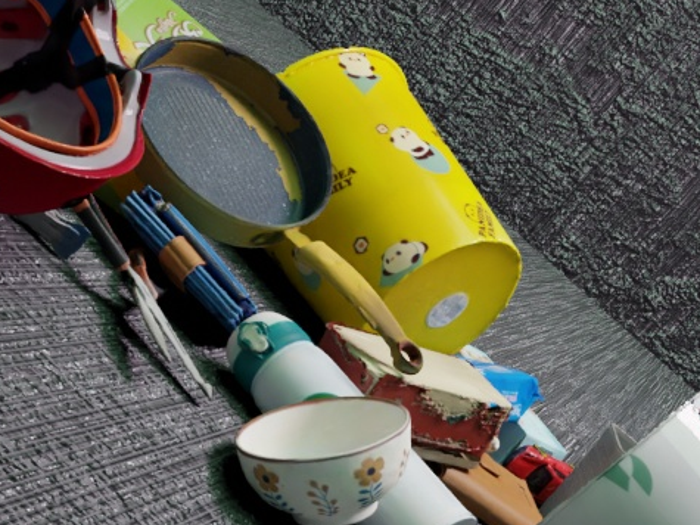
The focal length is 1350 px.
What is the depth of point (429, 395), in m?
1.069
